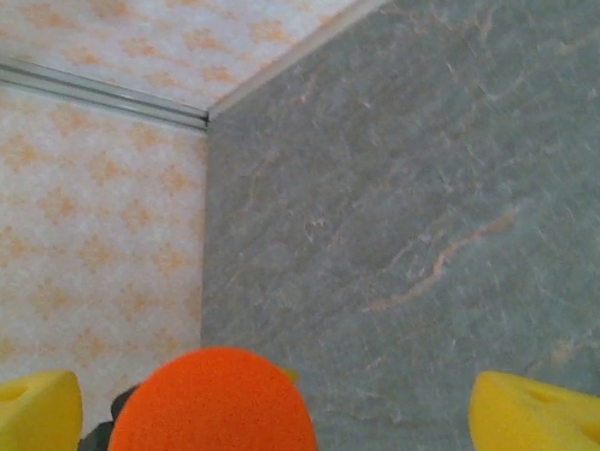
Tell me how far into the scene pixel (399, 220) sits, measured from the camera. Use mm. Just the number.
449
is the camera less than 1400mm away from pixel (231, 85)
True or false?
true
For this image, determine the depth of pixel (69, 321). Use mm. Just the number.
694
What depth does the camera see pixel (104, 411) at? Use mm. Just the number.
705
